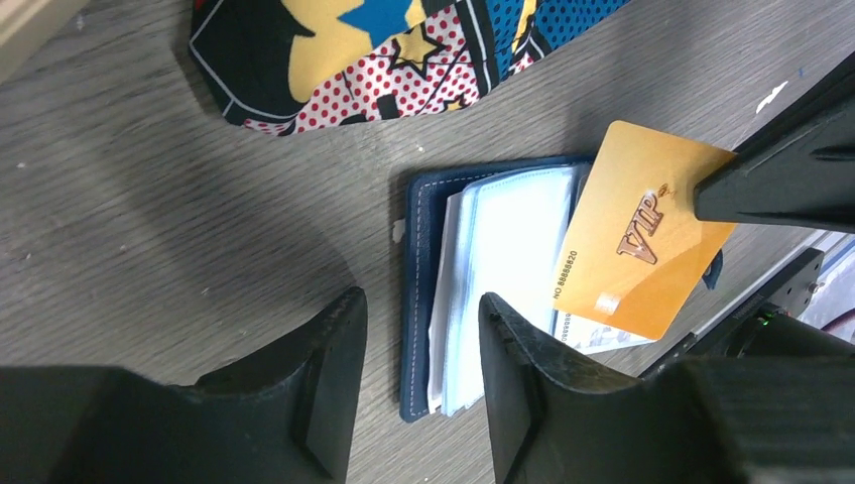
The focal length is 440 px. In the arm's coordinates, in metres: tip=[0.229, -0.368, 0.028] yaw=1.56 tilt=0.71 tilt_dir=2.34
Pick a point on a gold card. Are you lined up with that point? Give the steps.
Gold card: at (639, 249)
Going straight down, the gripper lands at: (408, 286)
Gap right in the image ≈ 0.086 m
Gap up in the image ≈ 0.007 m
Image right, in the arm's axes = (cos(yaw), sin(yaw)) = (cos(1.56), sin(1.56)) = (0.011, 1.000)
Image up, in the arm's axes = (-sin(yaw), cos(yaw)) = (-1.000, 0.011)
Move = gap right * image right + gap up * image up = 0.086 * (0.011, 1.000) + 0.007 * (-1.000, 0.011) = (-0.006, 0.086) m
Target = tip + move = (0.229, -0.368) + (-0.006, 0.086) = (0.223, -0.282) m
Length of the move = sqrt((-0.006)^2 + 0.086^2) = 0.086 m
Lined up (within 0.02 m)? 0.086 >= 0.02, so no
